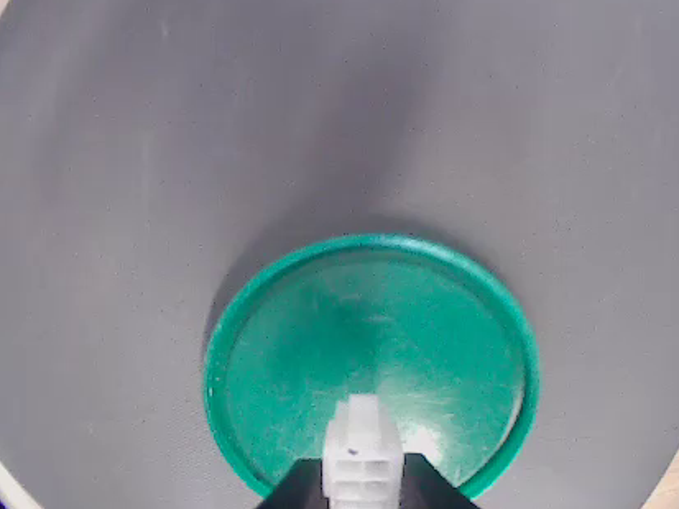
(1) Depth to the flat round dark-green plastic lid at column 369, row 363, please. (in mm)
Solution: about 111 millimeters
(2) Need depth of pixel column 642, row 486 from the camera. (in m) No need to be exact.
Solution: about 0.11 meters
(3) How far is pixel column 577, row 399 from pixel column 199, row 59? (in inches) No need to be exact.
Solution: about 6 inches
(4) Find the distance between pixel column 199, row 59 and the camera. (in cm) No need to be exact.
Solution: about 11 centimeters
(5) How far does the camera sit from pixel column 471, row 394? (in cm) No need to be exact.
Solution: about 11 centimeters
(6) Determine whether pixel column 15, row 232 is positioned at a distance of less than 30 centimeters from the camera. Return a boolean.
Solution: true
